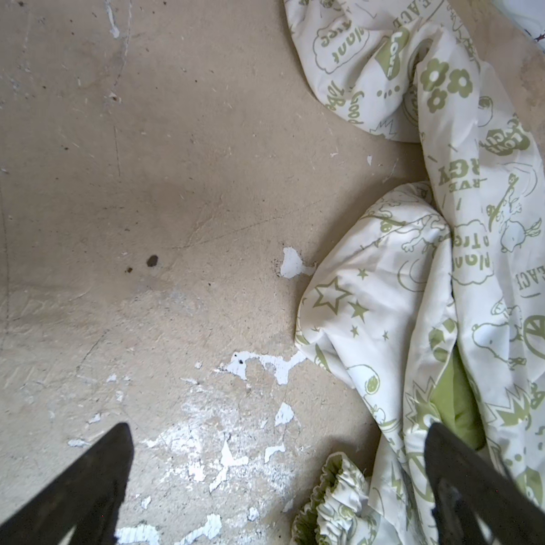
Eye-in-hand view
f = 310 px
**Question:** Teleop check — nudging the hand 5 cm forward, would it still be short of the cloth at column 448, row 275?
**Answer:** Yes.

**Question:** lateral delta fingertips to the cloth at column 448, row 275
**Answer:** Maybe 0.110 m to the right.

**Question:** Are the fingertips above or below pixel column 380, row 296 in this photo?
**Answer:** In the photo, the fingertips are below pixel column 380, row 296.

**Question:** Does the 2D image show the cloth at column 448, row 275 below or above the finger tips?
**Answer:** The cloth at column 448, row 275 appears above the finger tips in the 2D image.

